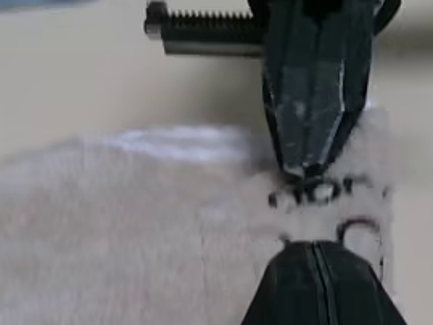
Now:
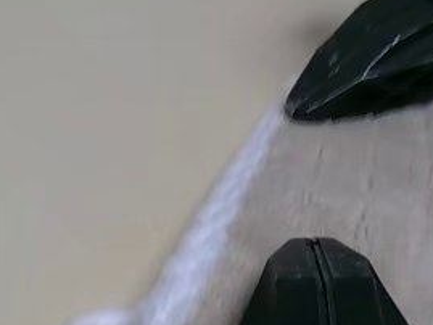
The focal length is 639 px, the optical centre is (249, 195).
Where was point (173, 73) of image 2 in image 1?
out of view
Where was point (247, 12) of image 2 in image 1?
out of view
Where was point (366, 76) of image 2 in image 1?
moved
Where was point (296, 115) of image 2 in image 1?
moved
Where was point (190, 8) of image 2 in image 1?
out of view
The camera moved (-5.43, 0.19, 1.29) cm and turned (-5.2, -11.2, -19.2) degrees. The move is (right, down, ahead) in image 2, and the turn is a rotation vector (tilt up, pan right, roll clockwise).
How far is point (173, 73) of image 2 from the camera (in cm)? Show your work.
In image 1: out of view, so can't triangulate
Depth ≈ 25.7 cm
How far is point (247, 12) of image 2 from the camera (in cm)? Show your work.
In image 1: out of view, so can't triangulate
Depth ≈ 29.6 cm
